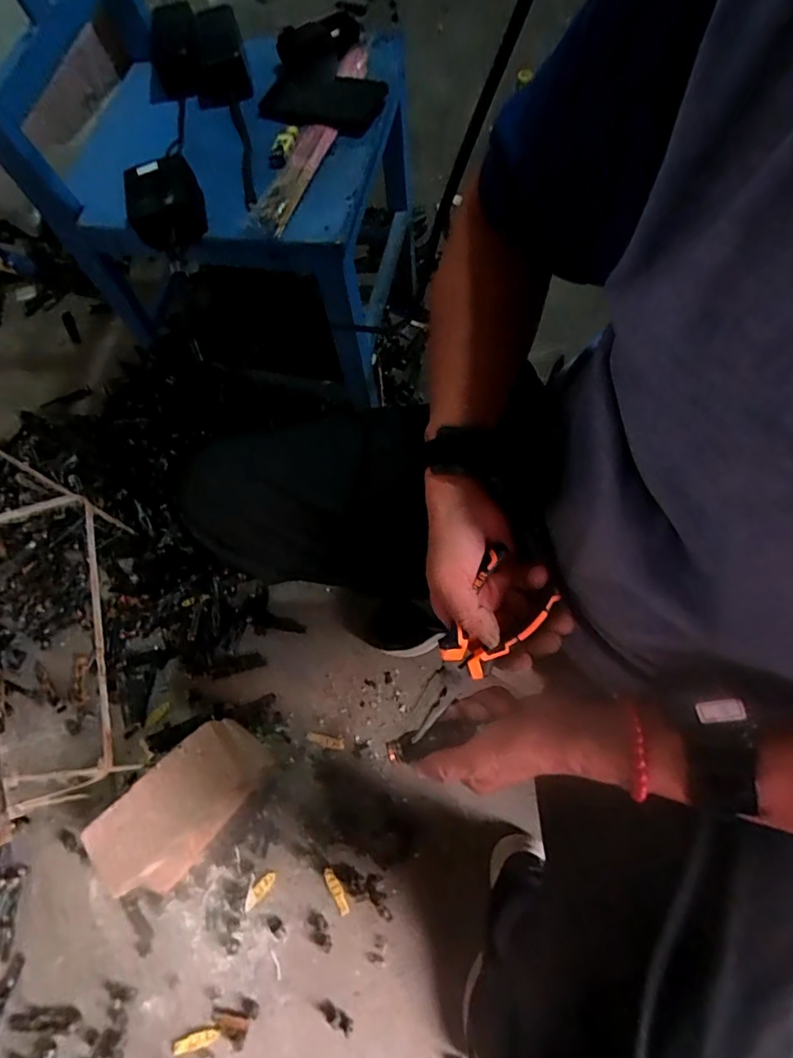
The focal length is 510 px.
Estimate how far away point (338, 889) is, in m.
0.731
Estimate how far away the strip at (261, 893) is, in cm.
73.9
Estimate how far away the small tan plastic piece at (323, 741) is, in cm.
79.8
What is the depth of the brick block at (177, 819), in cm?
74.7
